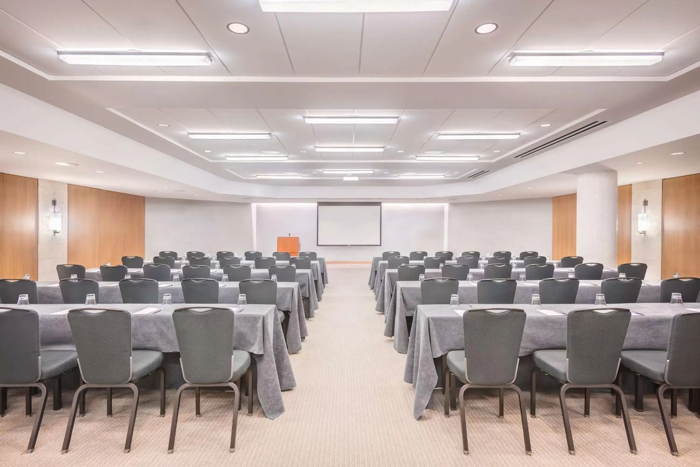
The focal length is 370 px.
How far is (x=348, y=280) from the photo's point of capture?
12.0 meters

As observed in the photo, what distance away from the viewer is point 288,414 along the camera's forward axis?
3223mm

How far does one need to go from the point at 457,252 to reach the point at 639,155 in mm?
10274

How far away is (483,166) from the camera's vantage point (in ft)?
34.8

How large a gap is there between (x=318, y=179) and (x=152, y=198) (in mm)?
7235

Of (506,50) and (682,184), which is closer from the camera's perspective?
(506,50)

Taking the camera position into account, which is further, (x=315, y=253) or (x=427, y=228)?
(x=427, y=228)

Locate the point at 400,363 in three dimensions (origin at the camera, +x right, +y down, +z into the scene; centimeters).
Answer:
(61, 156, 446)

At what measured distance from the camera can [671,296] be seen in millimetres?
4410

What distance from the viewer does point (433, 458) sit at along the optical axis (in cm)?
261

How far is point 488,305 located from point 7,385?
426 cm

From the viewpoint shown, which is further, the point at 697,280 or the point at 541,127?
the point at 541,127

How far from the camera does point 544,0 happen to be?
2.95 metres

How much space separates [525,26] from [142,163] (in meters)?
7.64

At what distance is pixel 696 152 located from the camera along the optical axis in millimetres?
5875

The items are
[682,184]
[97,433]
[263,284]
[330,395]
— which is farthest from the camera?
[682,184]

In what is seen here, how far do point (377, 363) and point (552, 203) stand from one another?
12.9 meters

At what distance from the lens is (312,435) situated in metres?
2.90

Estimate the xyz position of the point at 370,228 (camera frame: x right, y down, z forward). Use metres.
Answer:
(0.92, -0.24, 16.75)

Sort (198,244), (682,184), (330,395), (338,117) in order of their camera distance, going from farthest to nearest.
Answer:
1. (198,244)
2. (682,184)
3. (338,117)
4. (330,395)

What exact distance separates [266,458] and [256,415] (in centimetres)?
67

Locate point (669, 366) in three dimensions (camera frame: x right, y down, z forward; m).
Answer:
(2.29, 0.96, 2.65)

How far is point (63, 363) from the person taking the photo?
294cm
